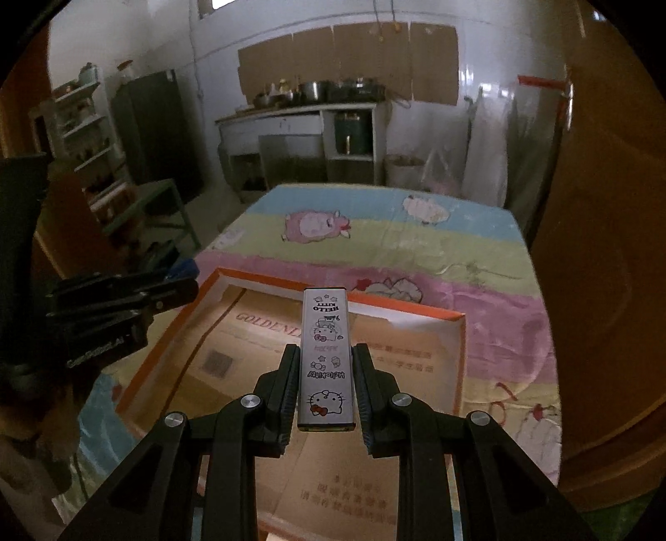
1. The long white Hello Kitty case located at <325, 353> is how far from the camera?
Somewhere near 11.7 cm.
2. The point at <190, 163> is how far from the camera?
Somewhere near 223.8 cm.
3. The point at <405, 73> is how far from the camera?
Somewhere near 129.8 cm.
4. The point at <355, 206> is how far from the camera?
Somewhere near 45.6 cm.
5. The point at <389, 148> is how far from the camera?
Somewhere near 170.1 cm.
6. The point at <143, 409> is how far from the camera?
Somewhere near 20.4 cm.
